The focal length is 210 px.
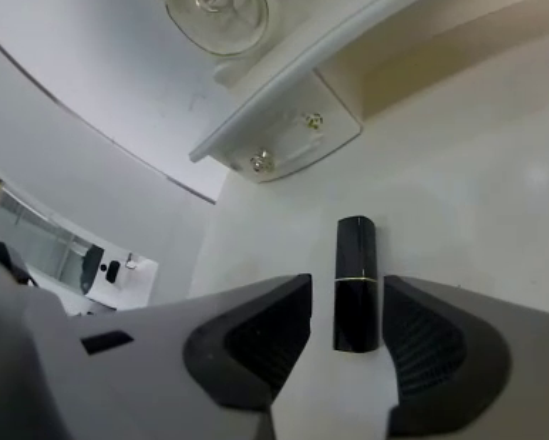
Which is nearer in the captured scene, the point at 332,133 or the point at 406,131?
the point at 406,131

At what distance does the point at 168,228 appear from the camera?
681 millimetres

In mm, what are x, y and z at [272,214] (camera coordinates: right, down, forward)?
(-2, -6, 236)

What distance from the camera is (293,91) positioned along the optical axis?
0.144m

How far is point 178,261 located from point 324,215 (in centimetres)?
62.9

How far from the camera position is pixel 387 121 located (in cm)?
15.1

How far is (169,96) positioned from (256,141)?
0.308 m

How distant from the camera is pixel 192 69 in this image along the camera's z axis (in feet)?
1.005

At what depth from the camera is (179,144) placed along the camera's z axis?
1.691ft

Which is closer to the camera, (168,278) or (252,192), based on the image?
(252,192)

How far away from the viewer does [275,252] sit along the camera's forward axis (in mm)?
209

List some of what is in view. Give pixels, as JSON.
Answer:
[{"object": "thin gold band", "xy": [350, 279]}]

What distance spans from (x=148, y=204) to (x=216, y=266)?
476 mm

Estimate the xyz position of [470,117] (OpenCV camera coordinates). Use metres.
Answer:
(0.127, -0.065, 0.092)

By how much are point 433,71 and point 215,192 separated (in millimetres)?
681

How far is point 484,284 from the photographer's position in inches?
2.78

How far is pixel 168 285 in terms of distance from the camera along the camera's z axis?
2.158 ft

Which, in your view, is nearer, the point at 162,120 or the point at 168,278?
the point at 162,120
